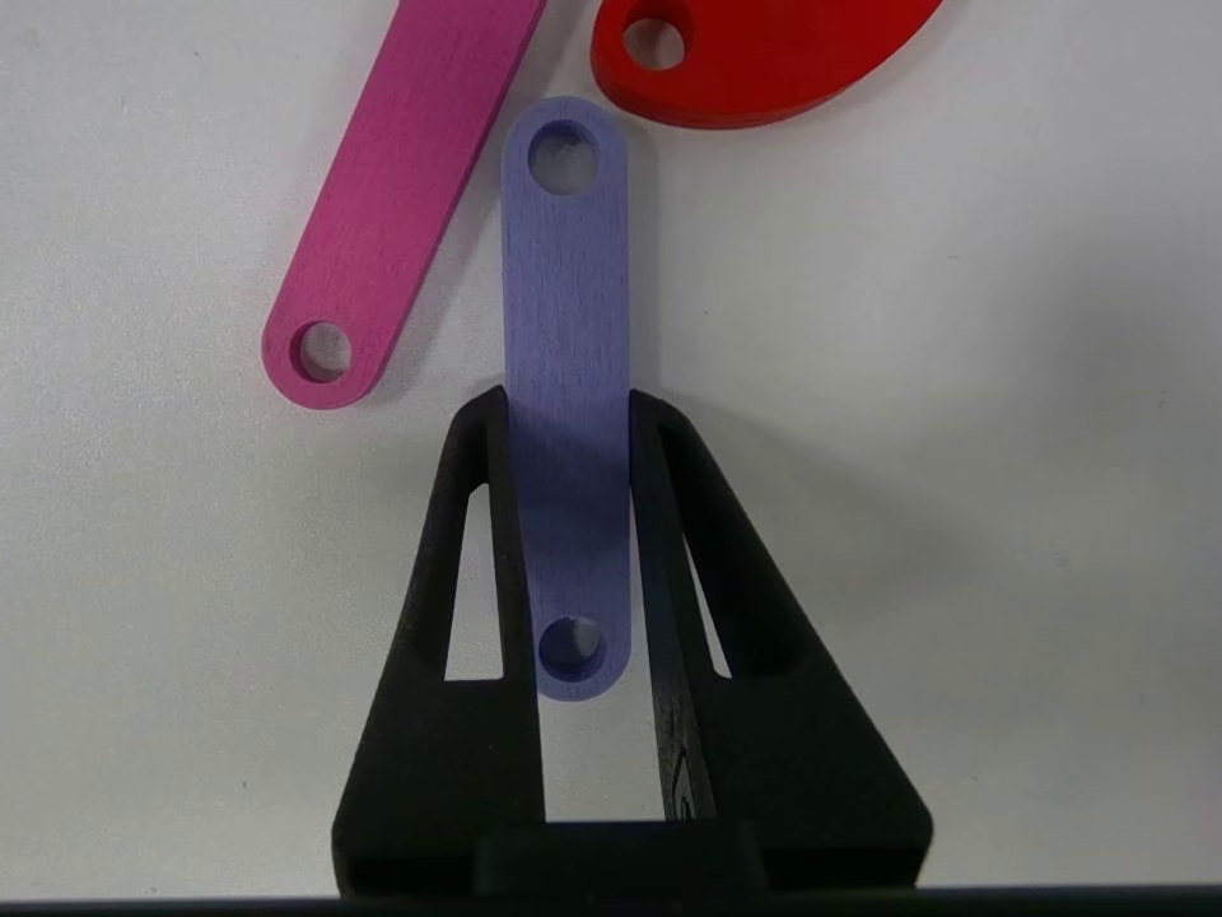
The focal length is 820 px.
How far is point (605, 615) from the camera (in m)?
0.118
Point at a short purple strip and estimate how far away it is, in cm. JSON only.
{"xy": [565, 293], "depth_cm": 11.2}
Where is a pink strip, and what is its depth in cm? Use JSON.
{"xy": [392, 205], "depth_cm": 11.7}
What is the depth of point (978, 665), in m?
0.130
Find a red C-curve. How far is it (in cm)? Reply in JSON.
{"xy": [761, 52], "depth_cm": 11.4}
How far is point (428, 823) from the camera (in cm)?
6.5
